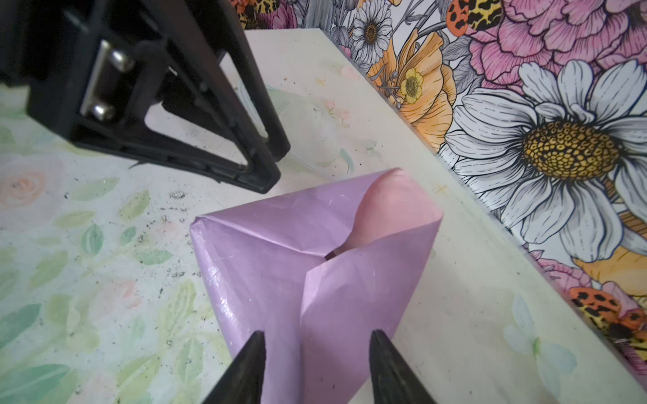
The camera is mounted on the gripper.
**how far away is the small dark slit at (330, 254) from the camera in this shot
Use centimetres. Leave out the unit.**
13.1

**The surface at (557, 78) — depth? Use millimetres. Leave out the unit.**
322

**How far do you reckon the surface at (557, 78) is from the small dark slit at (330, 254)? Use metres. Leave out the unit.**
0.434

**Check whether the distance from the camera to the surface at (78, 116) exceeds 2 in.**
Yes.

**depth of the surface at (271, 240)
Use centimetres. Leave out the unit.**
13.5

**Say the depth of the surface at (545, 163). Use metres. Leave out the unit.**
0.362

